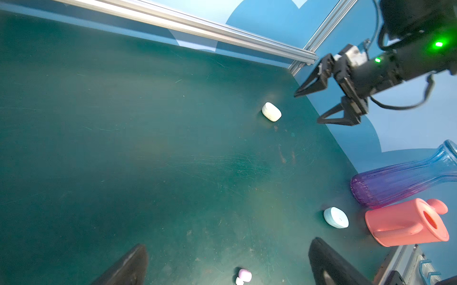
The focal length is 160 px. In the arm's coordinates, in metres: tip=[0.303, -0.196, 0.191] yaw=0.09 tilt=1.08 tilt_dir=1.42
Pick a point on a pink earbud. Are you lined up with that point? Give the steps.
Pink earbud: pixel (244, 275)
Where the gripper would land if lowered vertically: (170, 261)
Offset right in the image ≈ 0.117 m
Offset up in the image ≈ -0.018 m
Image right, in the arm's axes = (cos(yaw), sin(yaw)) = (cos(0.09), sin(0.09)) = (0.996, 0.090)
Image up, in the arm's axes = (-sin(yaw), cos(yaw)) = (-0.090, 0.996)
Move = offset right · image right + offset up · image up = 0.117 · (0.996, 0.090) + (-0.018) · (-0.090, 0.996) = (0.118, -0.007) m
Goal = tip + move = (0.303, -0.196) + (0.118, -0.007) = (0.421, -0.203) m
Length of the move = √(0.118² + (-0.007)²) = 0.118 m
Lined up (within 0.02 m)? 0.118 ≥ 0.02, so no
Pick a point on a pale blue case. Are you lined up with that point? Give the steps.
Pale blue case: pixel (335, 217)
Where the gripper would land if lowered vertically: (170, 261)
Offset right in the image ≈ 0.373 m
Offset up in the image ≈ 0.088 m
Image right, in the arm's axes = (cos(yaw), sin(yaw)) = (cos(0.09), sin(0.09)) = (0.996, 0.090)
Image up, in the arm's axes = (-sin(yaw), cos(yaw)) = (-0.090, 0.996)
Move = offset right · image right + offset up · image up = 0.373 · (0.996, 0.090) + 0.088 · (-0.090, 0.996) = (0.364, 0.121) m
Goal = tip + move = (0.303, -0.196) + (0.364, 0.121) = (0.667, -0.075) m
Length of the move = √(0.364² + 0.121²) = 0.384 m
Lined up (within 0.02 m)? 0.384 ≥ 0.02, so no
